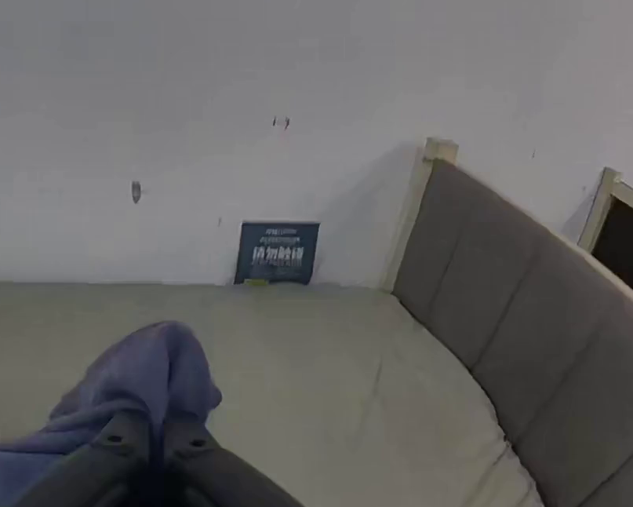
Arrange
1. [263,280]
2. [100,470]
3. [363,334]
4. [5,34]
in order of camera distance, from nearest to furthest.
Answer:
[100,470]
[5,34]
[363,334]
[263,280]

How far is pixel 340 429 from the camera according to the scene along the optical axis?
632mm

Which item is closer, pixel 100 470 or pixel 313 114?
pixel 100 470

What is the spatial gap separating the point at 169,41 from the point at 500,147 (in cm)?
83.8

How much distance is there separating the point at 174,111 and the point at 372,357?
1.851 ft

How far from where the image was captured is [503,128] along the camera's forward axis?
41.97 inches

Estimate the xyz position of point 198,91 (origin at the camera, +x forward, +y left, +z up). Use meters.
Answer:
(0.744, 0.201, 0.292)

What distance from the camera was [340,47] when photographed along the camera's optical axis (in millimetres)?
807

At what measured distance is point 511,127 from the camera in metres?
1.076

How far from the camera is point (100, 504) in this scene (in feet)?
0.217

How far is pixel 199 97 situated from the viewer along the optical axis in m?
0.752

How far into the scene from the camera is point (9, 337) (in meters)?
0.602

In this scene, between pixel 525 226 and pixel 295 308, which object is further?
pixel 295 308

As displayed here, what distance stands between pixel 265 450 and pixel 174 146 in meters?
0.547

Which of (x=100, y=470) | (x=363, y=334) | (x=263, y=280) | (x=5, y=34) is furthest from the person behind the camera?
(x=263, y=280)

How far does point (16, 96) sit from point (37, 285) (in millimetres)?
373

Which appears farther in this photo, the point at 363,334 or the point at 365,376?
the point at 363,334

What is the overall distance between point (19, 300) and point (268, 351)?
1.543 feet

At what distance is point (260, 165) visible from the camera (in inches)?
34.01

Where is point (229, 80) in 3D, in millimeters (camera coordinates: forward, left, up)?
(757, 145, 312)

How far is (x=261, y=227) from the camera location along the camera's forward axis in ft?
3.073

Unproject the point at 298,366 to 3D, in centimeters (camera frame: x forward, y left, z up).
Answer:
(73.6, 2.4, -18.7)

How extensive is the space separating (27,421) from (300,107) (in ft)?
2.351
